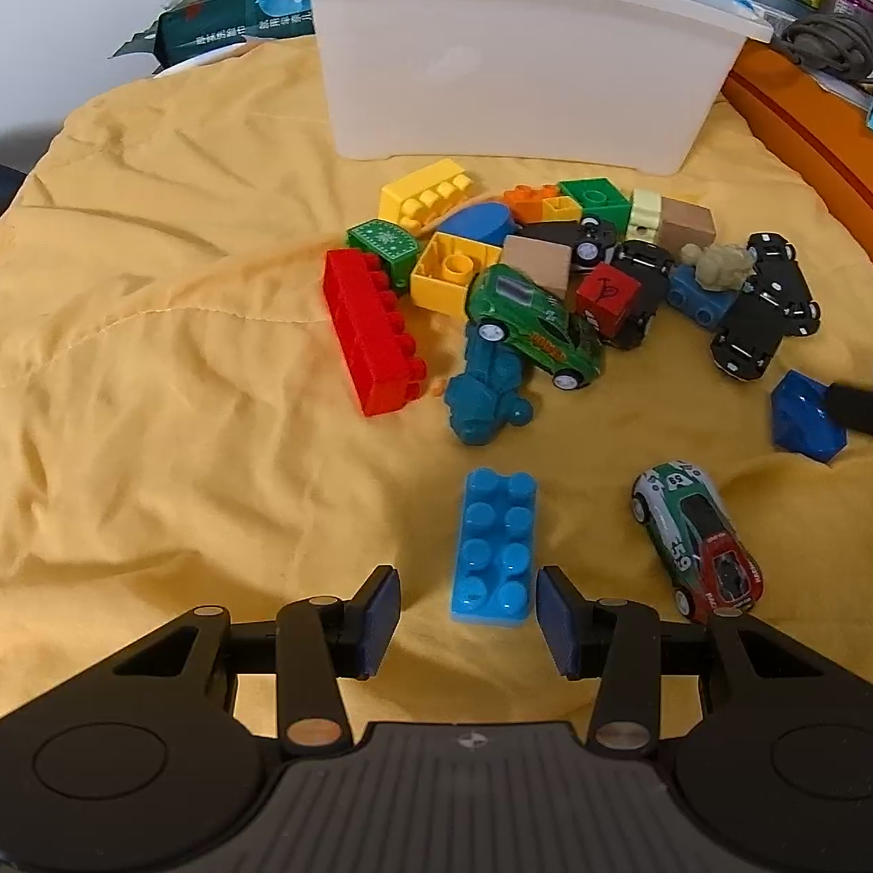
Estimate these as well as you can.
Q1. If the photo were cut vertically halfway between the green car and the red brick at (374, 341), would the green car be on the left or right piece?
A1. Right.

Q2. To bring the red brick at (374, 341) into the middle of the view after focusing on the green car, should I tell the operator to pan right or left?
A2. Left.

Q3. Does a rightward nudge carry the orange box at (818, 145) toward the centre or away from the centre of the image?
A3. Away from the centre.

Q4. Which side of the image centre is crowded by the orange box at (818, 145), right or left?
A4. Right.

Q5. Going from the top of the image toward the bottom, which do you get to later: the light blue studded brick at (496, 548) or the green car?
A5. The light blue studded brick.

